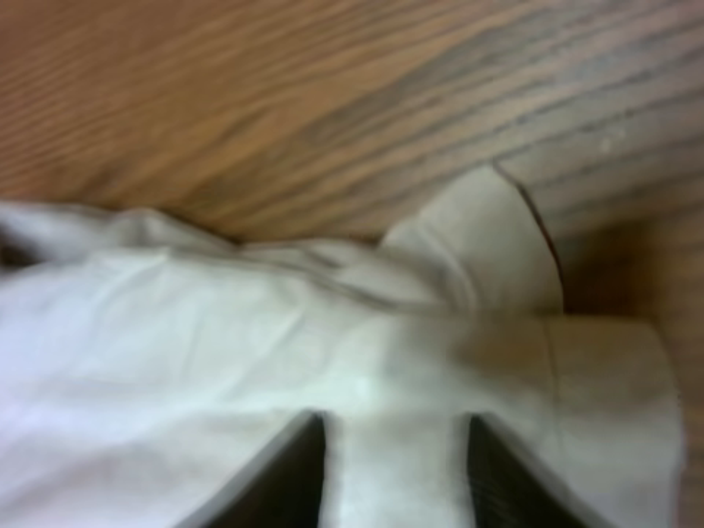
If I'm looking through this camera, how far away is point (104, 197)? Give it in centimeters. around 21.6 centimeters
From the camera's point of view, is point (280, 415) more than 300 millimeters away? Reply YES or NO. NO
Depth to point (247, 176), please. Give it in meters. around 0.184 meters
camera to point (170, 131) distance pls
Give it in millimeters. around 196 millimeters
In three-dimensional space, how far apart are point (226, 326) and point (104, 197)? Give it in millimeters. around 90 millimeters
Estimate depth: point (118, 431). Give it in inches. around 8.4 inches
